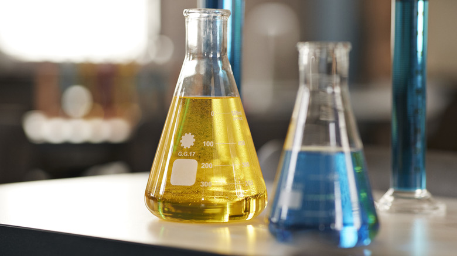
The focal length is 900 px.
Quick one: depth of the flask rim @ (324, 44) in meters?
0.651 m.
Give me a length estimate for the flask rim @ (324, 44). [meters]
0.040 m.
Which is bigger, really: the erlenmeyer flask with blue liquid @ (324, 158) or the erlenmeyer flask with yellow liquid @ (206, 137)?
The erlenmeyer flask with yellow liquid.
